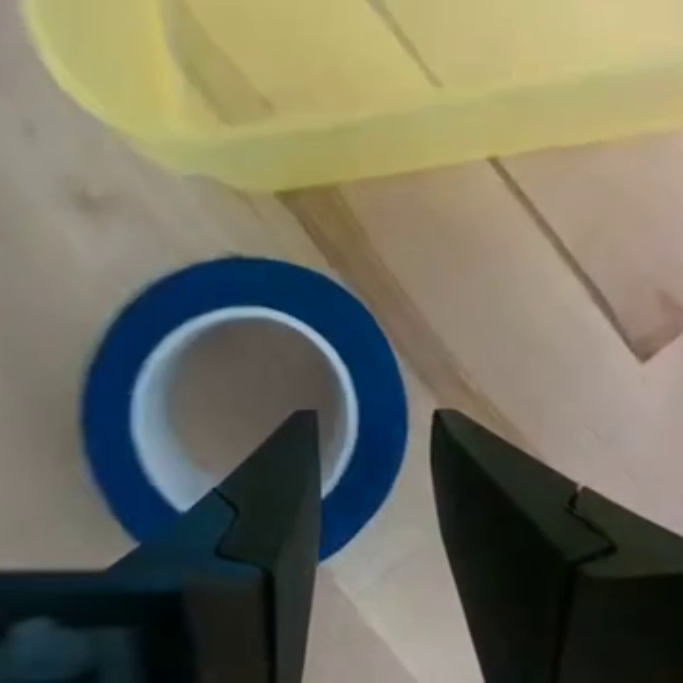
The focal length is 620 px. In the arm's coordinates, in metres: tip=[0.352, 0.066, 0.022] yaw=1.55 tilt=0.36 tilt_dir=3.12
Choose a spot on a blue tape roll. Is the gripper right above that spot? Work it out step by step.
Blue tape roll: pixel (272, 287)
Going straight down, the gripper lands at: (386, 433)
Error right in the picture ≈ -0.023 m
Error up in the picture ≈ 0.029 m
Picture right, in the arm's axes = (cos(yaw), sin(yaw)) = (cos(1.55), sin(1.55)) = (0.021, 1.000)
Picture up, in the arm's axes = (-sin(yaw), cos(yaw)) = (-1.000, 0.021)
Move = error right × picture right + error up × picture up = -0.023 × (0.021, 1.000) + 0.029 × (-1.000, 0.021) = (-0.029, -0.022) m
New position = tip + move = (0.352, 0.066) + (-0.029, -0.022) = (0.323, 0.044) m
Distance to move = √((-0.029)² + (-0.022)²) = 0.036 m
Lined up (within 0.02 m)? 0.036 ≥ 0.02, so no
